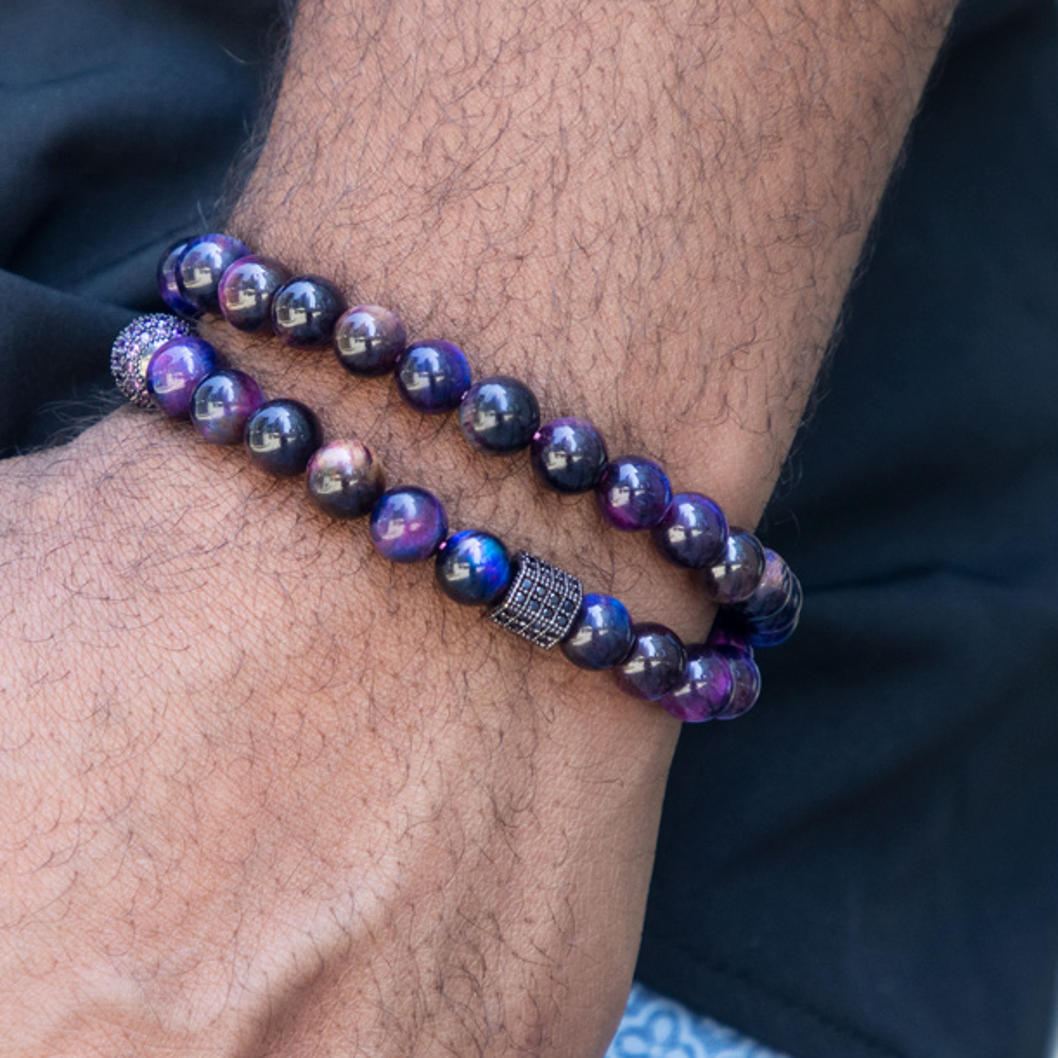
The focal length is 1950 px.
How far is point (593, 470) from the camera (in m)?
0.20
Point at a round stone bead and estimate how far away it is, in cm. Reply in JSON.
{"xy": [651, 664], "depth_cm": 20.2}
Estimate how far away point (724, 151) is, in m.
0.20
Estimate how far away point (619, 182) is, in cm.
20.3
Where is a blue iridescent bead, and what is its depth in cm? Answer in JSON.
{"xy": [172, 281], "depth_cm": 21.3}
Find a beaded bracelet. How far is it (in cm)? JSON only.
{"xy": [423, 529], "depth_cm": 19.6}
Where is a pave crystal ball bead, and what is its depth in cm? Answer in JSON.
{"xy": [141, 354], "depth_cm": 21.2}
